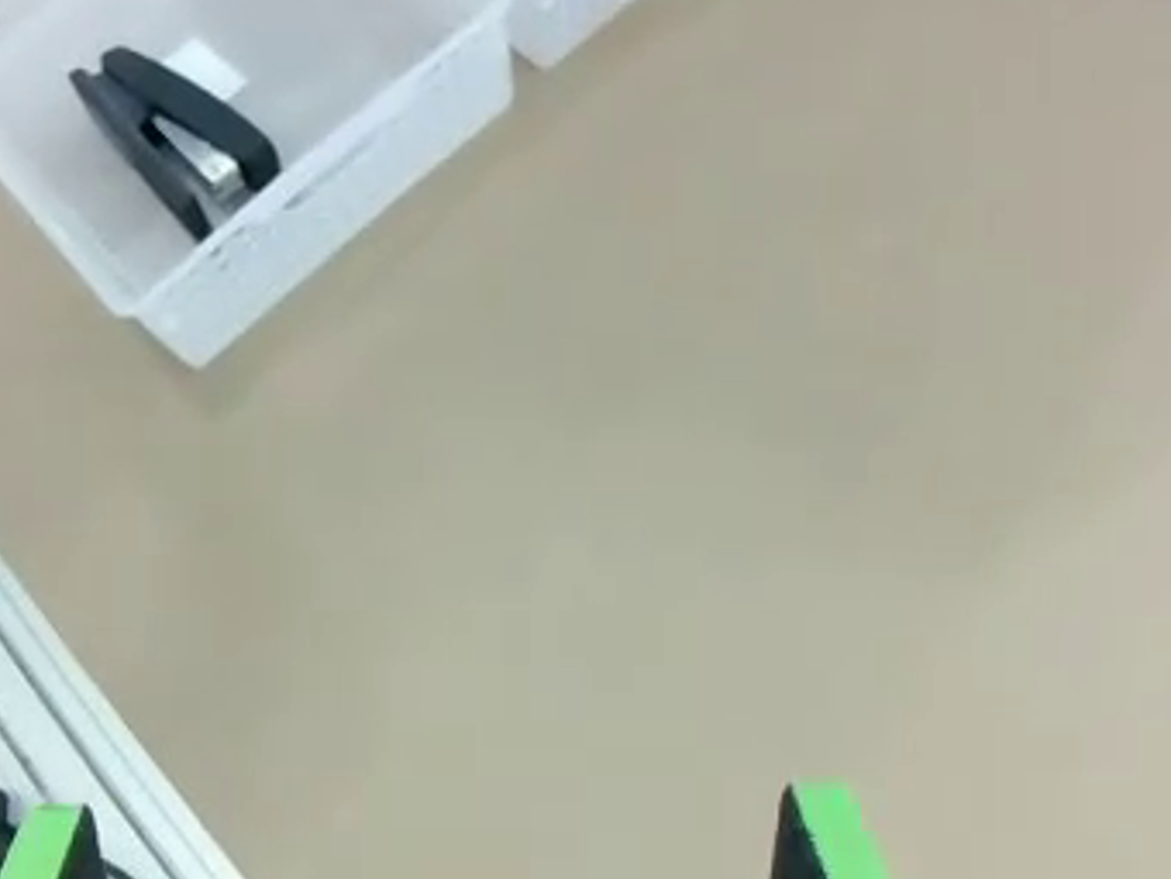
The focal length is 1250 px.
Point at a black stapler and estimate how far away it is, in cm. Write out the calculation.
Pixel: (194, 149)
Edge pixels: (129, 164), (209, 94)
Apparent size = √((209 - 129)² + (164 - 94)²) = 106 px
Physical size ≈ 5.0 cm
Depth = focal length × physical size / apparent size = 1250 × 5.0 / 106 = 59.0 cm
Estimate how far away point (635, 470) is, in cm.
48.3
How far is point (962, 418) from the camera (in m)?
0.460
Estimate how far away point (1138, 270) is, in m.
0.465
